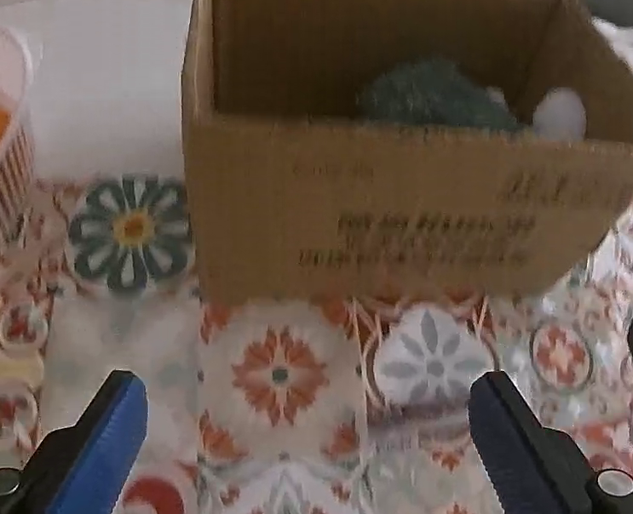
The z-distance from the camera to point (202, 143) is 190 mm.
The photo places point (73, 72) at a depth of 403 mm.
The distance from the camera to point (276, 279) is 287 mm.
